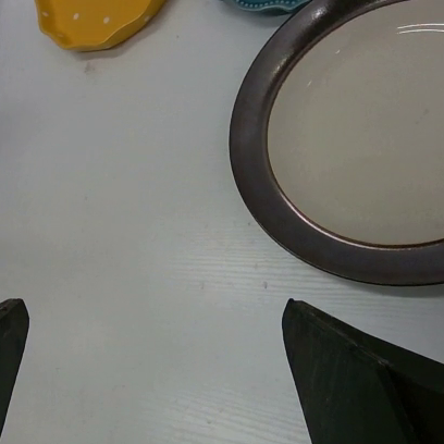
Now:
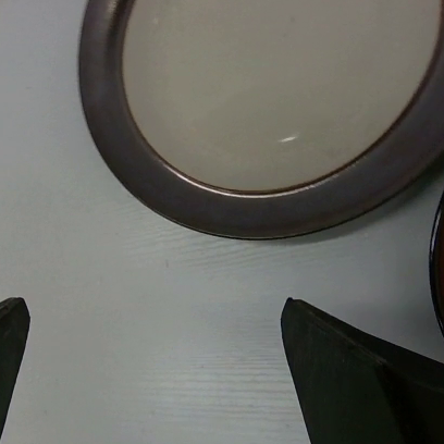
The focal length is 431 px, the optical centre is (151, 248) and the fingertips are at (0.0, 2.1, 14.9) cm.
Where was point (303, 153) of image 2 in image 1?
[411, 220]
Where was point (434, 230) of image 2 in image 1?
out of view
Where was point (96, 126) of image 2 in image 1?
[236, 160]
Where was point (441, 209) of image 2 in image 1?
out of view
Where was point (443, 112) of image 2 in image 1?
out of view
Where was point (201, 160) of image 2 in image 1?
[320, 206]
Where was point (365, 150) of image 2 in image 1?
out of view
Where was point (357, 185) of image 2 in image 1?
out of view
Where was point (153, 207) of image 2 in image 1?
[272, 235]
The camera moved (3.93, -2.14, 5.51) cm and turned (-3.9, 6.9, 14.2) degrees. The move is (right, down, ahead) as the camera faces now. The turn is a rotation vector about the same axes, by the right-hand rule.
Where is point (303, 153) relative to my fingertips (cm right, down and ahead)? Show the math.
Same point in image 1: (411, 220)
Lens distortion: small, but the point shifts too little to triangulate reliably
Estimated depth ≈ 23.8 cm
Right of the camera = (x − centre x) × depth ÷ focal length = (303 − 151) × 23.8 ÷ 431 = 8.4 cm
Down from the camera = (y − centre y) × depth ÷ focal length = (153 − 248) × 23.8 ÷ 431 = -5.2 cm
Offset = (right, down, depth) − fingertips = (8.4, -5.2, 23.8) − (0.0, 2.1, 14.9) = (8.4, -7.3, 8.9) cm
Would the fingertips close on that exact spot? no
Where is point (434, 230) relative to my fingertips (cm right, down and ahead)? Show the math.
Same point in image 1: out of view, so can't triangulate
Estimated depth ≈ 20.0 cm
Right of the camera ≈ 13.3 cm
Down from the camera ≈ -0.9 cm
Offset = (right, down, depth) − fingertips = (13.3, -0.9, 20.0) − (0.0, 2.1, 14.9) = (13.3, -3.0, 5.1) cm
Would the fingertips close on that exact spot? no
